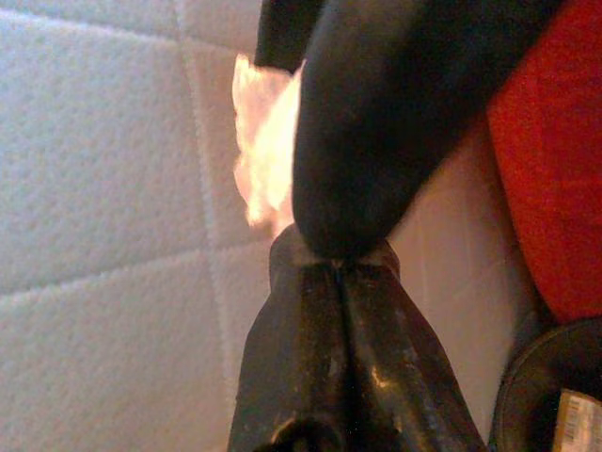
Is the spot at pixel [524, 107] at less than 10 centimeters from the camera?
No.
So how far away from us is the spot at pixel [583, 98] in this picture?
25.0 centimeters.
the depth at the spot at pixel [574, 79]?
24.5 centimeters.
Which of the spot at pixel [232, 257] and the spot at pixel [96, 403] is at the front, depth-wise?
The spot at pixel [96, 403].
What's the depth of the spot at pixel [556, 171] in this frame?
29.4 centimeters.
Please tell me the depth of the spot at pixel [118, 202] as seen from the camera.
16.2 centimeters.
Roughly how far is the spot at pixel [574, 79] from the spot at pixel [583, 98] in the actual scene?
1.6 centimeters.
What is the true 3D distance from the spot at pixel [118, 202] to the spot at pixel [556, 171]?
31.1 centimeters.
